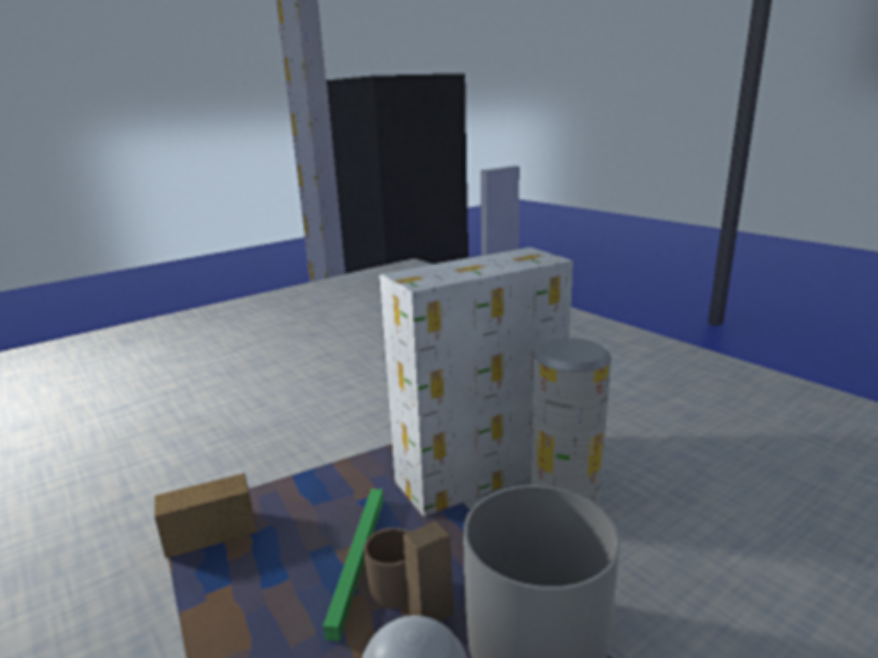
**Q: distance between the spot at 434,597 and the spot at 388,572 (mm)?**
32 mm

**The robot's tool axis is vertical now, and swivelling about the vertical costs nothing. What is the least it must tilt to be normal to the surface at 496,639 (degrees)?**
89 deg

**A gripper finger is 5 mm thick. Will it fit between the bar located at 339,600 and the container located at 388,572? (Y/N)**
Y

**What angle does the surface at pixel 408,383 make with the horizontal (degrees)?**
90 deg

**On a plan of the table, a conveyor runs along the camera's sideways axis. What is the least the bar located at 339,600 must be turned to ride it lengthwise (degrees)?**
84 deg

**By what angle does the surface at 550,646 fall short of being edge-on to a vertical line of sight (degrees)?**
1 deg

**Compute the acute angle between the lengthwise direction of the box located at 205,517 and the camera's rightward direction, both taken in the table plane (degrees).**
24 deg

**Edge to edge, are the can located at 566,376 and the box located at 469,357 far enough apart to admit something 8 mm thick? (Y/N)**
Y

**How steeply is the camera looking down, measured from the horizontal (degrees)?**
21 deg

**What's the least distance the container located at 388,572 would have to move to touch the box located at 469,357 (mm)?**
59 mm

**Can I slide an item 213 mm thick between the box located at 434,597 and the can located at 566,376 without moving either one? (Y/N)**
N

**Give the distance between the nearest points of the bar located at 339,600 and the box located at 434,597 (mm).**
39 mm

